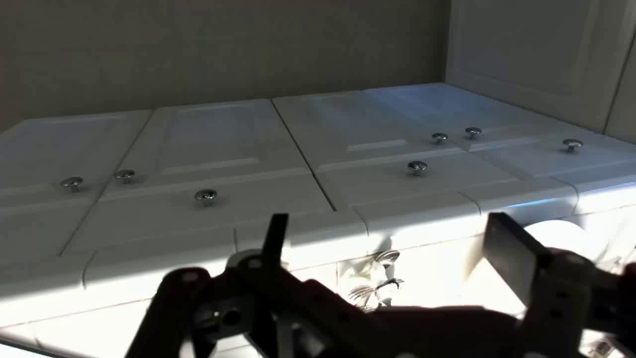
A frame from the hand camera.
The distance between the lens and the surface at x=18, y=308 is 38 cm.
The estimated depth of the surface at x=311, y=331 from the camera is 8 cm.
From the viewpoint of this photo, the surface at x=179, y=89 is 110 cm away.
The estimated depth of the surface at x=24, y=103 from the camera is 102 cm.
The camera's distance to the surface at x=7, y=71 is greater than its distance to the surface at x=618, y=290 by 87 cm.
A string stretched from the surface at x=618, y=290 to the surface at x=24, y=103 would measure 131 cm.
